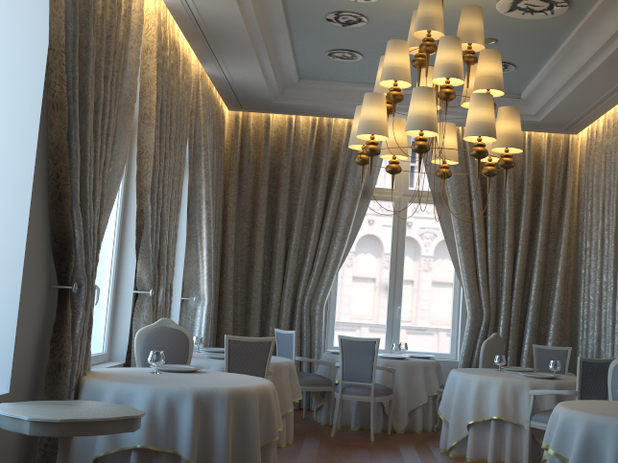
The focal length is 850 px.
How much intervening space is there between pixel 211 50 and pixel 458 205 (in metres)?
4.33

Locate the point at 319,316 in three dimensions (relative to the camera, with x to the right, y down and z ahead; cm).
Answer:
(14, 115, 1159)

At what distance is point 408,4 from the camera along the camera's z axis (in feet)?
26.2

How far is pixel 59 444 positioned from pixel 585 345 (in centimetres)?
799

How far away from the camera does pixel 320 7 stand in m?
8.28

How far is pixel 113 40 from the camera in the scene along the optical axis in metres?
6.46

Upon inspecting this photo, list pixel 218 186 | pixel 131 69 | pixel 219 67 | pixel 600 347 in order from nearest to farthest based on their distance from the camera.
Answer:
pixel 131 69 → pixel 219 67 → pixel 600 347 → pixel 218 186

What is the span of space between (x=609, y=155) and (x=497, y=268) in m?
2.26

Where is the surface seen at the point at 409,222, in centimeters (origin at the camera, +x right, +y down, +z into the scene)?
(222, -19, 1871)

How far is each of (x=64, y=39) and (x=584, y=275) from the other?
790 cm

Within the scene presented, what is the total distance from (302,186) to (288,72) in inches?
74.8

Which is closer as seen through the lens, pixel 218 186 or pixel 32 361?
pixel 32 361

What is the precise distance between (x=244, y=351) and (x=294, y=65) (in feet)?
13.1

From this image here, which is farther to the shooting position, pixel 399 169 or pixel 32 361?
pixel 399 169

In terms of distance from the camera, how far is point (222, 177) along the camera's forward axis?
11.7m

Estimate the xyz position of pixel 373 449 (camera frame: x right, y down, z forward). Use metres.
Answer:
(0.67, 2.22, 8.74)

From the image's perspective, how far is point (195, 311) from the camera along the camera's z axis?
10801 mm

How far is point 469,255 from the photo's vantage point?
11.6m

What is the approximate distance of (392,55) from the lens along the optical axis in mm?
6727

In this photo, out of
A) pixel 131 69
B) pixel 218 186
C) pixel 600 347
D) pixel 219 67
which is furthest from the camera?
pixel 218 186

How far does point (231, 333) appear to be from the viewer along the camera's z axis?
38.5ft

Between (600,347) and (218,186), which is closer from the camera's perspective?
(600,347)

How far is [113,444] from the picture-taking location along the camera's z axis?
224 inches
